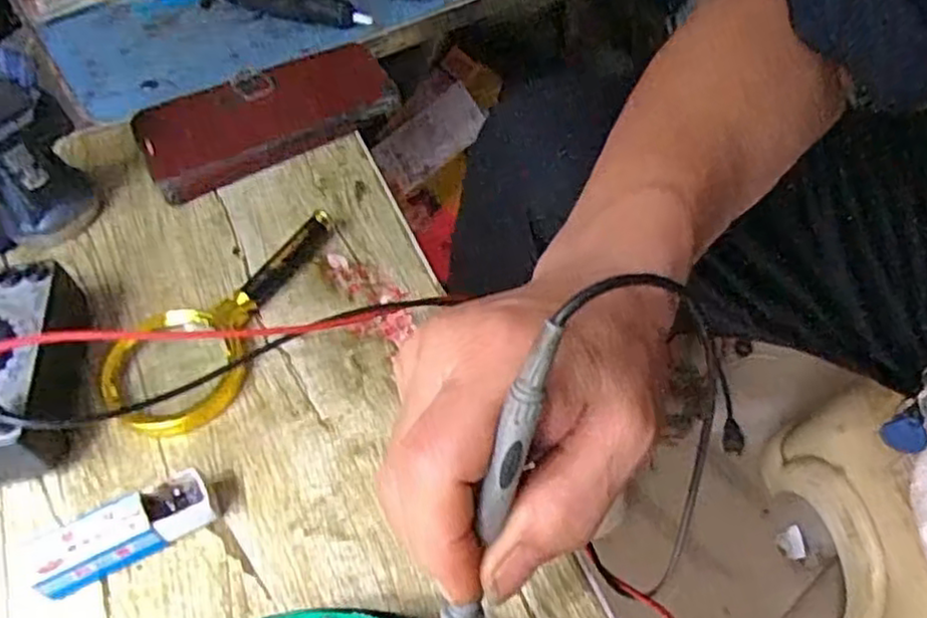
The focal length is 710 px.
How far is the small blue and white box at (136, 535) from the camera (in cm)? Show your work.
Endpoints: (31, 576), (210, 490)
Real size ≈ 8.7 cm
Size in pixels = √((210 − 31)² + (576 − 490)²) = 199 px
Depth = focal length × real size / size in pixels = 710 × 8.7 / 199 = 31.0 cm
